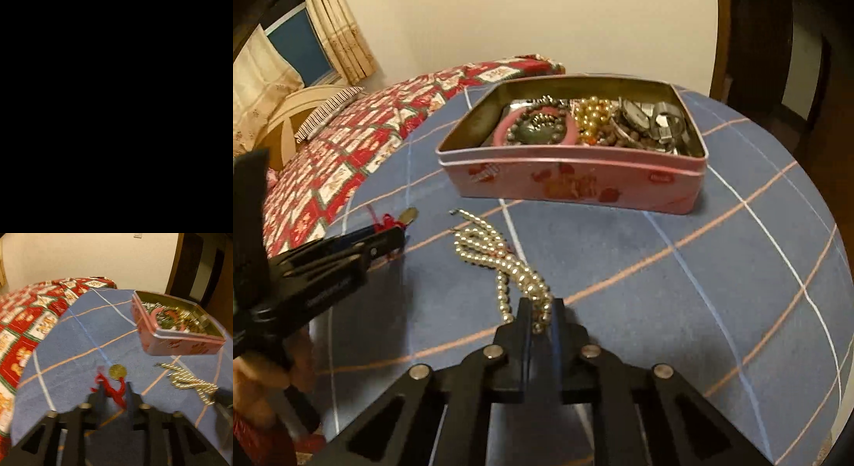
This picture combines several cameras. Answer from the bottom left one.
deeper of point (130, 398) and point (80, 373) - Point (80, 373)
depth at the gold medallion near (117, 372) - 14 centimeters
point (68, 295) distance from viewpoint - 27 centimeters
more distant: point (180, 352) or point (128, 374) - Point (180, 352)
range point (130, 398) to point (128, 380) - 4 centimeters
